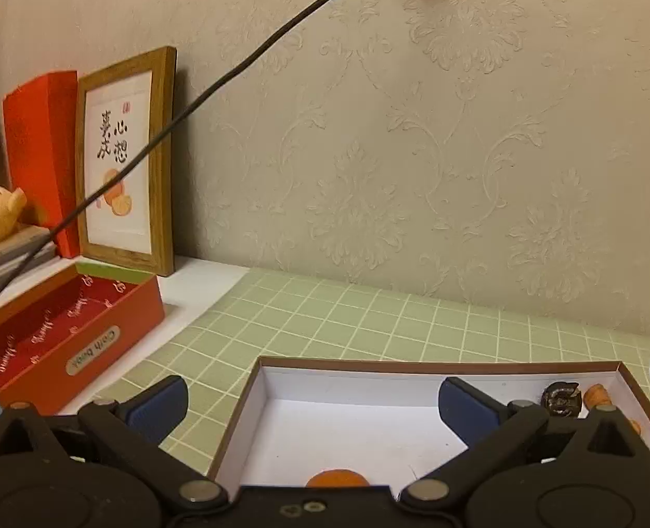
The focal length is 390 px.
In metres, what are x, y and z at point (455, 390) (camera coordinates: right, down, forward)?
(0.045, 0.043, 0.123)

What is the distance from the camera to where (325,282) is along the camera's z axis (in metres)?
0.484

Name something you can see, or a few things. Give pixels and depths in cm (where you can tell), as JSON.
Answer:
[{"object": "open red box", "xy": [65, 351], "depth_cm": 28.3}, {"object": "orange fruit", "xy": [336, 479]}, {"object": "pale green grid-patterned mat", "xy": [377, 320], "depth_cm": 40.6}, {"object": "embossed floral wallpaper", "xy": [429, 143], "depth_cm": 41.6}, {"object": "shallow box", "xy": [242, 416], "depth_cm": 24.5}]

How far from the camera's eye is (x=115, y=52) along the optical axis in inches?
20.69

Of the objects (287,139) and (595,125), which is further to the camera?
(287,139)

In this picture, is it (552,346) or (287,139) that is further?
(287,139)

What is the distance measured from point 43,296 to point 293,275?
13.36 inches

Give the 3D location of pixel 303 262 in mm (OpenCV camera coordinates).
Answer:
(-29, -2, 537)

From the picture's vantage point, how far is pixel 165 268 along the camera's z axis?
0.531 metres

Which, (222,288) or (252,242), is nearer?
(222,288)

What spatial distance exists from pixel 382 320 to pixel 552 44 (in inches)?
14.40

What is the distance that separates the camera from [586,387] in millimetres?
271

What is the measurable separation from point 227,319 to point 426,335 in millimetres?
215

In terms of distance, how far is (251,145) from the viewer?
501mm

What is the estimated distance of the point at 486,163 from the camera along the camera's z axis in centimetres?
39.9

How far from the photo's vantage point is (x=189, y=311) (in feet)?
1.448

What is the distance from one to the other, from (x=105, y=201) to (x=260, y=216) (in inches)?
10.95

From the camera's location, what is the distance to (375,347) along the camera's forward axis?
14.59 inches
